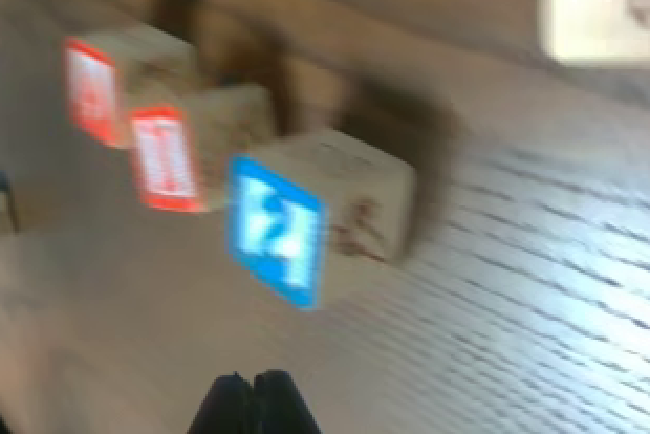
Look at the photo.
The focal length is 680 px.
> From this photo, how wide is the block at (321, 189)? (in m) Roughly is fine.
about 0.04 m
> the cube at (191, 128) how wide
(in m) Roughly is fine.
about 0.04 m
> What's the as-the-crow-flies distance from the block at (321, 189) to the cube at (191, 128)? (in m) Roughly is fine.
about 0.05 m
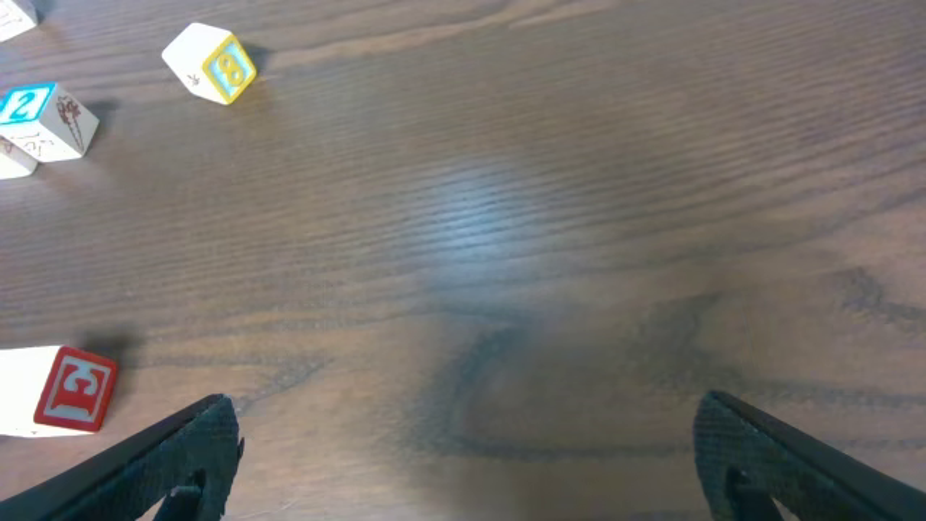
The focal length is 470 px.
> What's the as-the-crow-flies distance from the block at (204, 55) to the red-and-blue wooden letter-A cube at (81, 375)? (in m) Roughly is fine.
about 0.17 m
